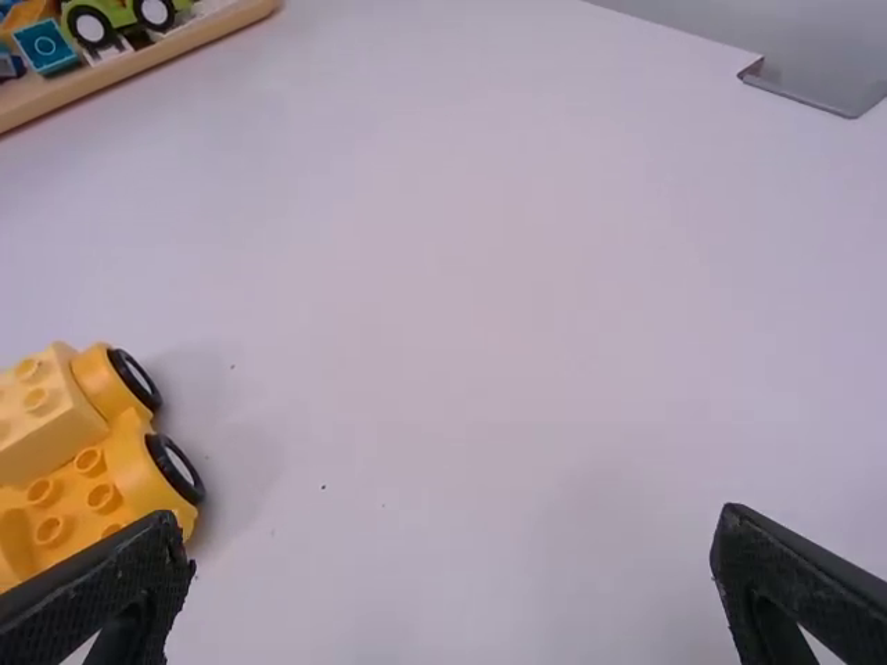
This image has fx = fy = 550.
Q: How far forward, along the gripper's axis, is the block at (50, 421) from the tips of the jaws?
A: approximately 6.7cm
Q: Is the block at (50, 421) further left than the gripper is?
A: yes
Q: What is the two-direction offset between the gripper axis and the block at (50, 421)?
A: left: 12.2cm; down: 2.3cm
